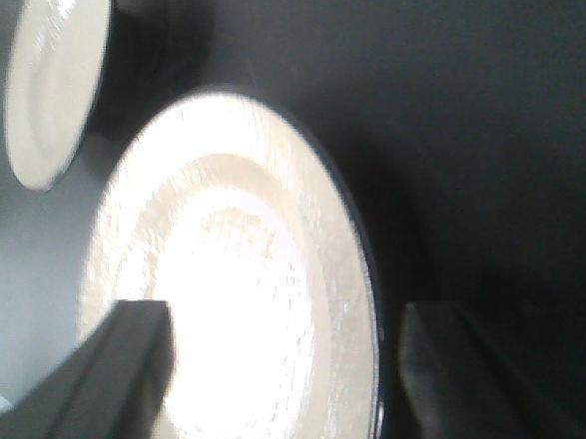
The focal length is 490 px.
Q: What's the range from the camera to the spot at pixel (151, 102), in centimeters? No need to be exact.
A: 36 centimeters
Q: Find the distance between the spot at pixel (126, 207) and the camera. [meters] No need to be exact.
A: 0.28 meters
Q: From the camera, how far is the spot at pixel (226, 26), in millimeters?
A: 303 millimeters
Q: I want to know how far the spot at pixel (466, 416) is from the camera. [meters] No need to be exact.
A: 0.08 meters
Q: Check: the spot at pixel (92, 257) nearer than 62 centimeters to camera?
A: Yes
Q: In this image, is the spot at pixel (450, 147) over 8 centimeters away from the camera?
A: Yes
